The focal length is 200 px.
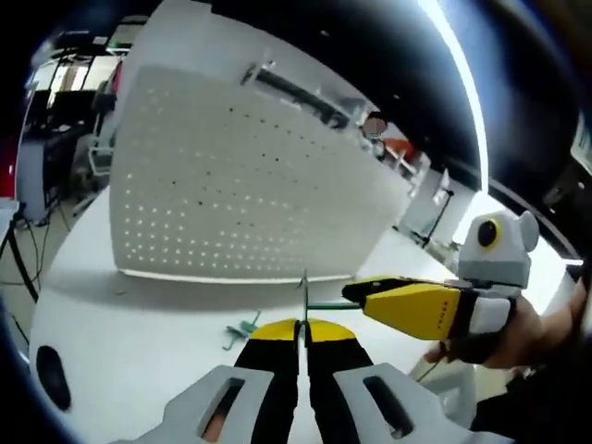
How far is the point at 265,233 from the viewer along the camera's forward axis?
38.6 cm

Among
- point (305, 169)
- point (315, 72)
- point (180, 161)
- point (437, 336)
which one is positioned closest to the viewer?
point (437, 336)

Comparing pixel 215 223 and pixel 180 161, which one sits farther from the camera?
pixel 215 223

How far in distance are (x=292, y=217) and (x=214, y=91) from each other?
276 mm

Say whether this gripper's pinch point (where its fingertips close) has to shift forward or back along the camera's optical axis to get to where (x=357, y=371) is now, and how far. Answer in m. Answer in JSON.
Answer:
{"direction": "back", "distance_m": 0.070}

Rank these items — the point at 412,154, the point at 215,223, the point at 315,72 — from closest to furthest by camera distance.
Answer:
the point at 215,223 < the point at 315,72 < the point at 412,154

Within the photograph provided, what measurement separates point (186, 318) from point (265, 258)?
0.693 feet

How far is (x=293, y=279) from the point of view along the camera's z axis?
512 mm

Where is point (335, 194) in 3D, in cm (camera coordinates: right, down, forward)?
(7.8, -6.8, 41.7)

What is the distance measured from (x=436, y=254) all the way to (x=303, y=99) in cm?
309.9

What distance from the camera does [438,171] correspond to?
418.4cm

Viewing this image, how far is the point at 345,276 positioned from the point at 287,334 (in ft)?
1.938

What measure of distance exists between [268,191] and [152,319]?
0.311 metres

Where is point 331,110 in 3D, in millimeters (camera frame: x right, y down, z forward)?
(467, -1674, 2469)

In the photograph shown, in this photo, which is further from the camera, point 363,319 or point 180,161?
point 363,319

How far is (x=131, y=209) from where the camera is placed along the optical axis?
0.230m

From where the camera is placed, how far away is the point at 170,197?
0.848 feet

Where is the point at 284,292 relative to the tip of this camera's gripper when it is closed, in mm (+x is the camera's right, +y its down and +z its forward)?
(-34, 111, 336)

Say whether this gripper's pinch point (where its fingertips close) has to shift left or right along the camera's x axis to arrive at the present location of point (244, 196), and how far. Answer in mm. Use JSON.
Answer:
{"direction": "left", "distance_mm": 90}

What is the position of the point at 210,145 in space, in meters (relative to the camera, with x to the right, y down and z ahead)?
(-0.130, -0.118, 0.250)

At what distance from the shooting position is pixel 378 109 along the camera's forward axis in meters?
3.248

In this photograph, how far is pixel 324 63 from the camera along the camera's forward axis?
2361 mm

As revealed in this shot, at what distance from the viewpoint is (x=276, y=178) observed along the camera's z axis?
0.331 meters

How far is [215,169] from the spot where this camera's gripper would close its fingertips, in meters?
0.239

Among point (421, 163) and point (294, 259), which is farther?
point (421, 163)

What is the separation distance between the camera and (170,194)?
25.6cm

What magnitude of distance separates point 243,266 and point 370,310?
35.9 cm
